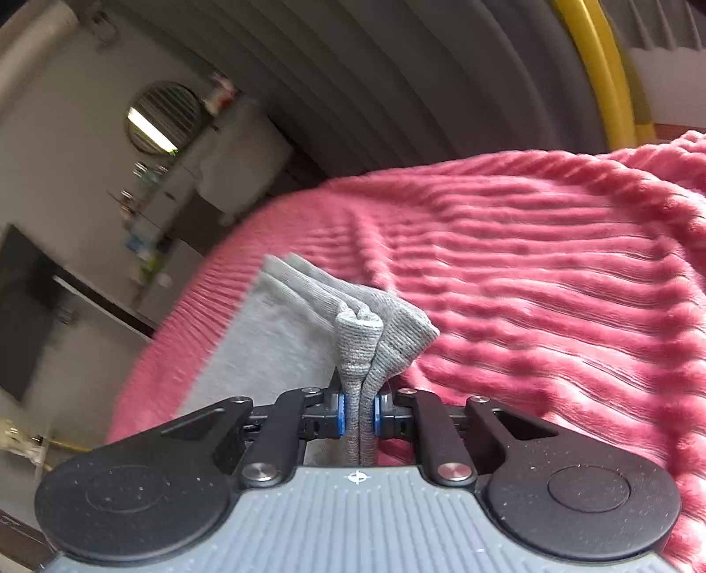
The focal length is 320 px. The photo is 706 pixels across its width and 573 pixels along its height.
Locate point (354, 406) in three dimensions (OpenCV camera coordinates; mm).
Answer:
(-1, 39, 120)

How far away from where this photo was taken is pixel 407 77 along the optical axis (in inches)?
32.05

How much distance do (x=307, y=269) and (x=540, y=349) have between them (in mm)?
199

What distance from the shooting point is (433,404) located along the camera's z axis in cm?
8.9

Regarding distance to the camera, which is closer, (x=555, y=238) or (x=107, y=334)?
(x=555, y=238)

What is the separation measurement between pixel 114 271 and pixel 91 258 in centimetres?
17.3

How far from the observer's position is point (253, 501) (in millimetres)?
49

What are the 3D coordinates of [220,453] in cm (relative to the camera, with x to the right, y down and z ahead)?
(-3.0, 3.4, 6.5)

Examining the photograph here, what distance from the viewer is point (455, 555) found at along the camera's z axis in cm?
3.7

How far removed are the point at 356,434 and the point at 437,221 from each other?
0.534ft

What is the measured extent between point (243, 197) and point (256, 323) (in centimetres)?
119.8

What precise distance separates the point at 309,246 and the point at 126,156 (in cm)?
179.5

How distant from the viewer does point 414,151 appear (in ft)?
3.70

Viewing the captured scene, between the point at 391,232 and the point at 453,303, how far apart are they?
0.11 metres

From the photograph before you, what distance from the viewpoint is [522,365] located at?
124 millimetres

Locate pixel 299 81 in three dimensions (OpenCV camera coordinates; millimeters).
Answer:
(-225, -861, 1100)

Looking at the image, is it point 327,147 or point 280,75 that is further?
point 327,147

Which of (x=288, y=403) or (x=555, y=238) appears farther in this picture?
(x=555, y=238)

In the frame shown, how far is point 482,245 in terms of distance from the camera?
0.19 metres

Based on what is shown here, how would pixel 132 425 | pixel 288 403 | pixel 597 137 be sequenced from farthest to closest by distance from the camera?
pixel 597 137 → pixel 132 425 → pixel 288 403

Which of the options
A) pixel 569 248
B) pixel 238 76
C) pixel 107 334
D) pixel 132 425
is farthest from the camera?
pixel 107 334

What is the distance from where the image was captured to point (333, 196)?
439 millimetres

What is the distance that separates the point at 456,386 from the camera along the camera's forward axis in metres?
0.14
